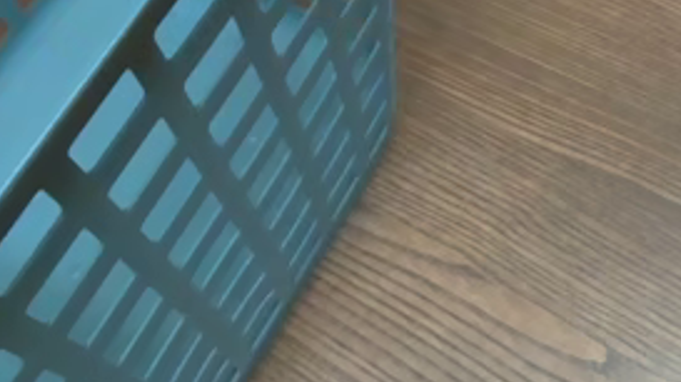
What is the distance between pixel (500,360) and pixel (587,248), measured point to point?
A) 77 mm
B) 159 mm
A
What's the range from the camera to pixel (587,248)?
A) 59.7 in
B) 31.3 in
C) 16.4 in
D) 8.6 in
C
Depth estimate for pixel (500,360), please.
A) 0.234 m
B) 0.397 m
B
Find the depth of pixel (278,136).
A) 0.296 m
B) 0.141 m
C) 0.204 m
A
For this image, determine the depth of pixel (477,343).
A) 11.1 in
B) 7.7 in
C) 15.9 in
C
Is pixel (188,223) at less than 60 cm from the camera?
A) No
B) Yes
B
